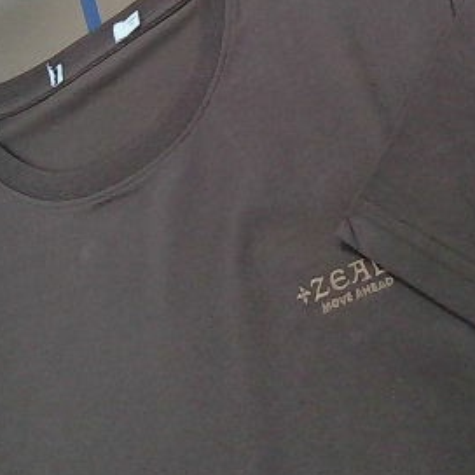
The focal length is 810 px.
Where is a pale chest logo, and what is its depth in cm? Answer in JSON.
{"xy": [358, 278], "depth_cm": 36.2}
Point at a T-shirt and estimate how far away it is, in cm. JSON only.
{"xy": [320, 252], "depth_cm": 37.5}
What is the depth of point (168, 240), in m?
0.417
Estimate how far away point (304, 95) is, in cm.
40.3
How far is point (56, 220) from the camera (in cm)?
45.6
